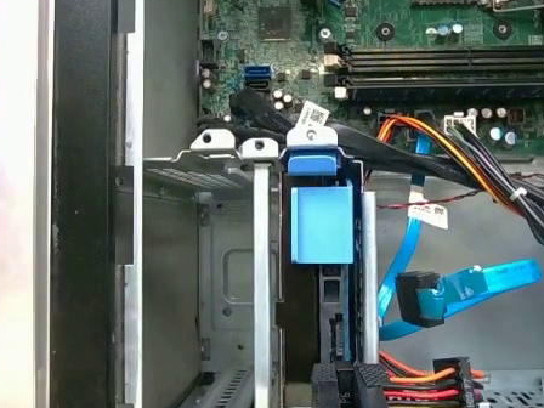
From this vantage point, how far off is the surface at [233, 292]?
It's 32.1 centimetres away.

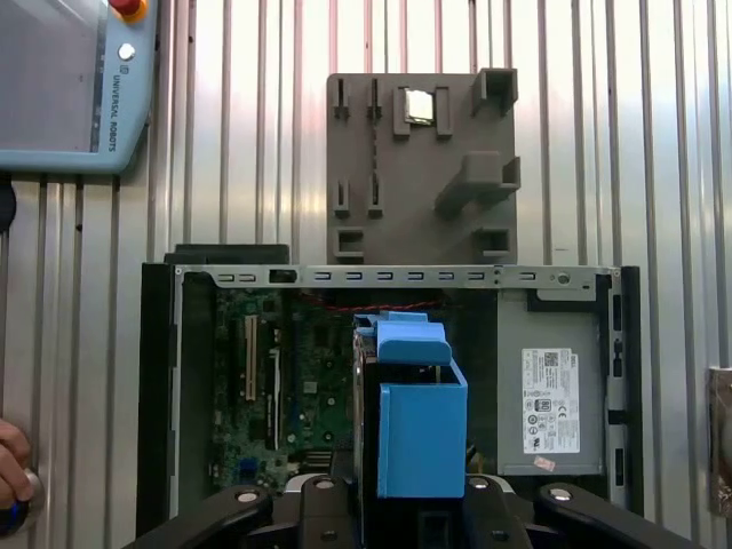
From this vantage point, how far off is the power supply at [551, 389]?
It's 33.8 centimetres away.

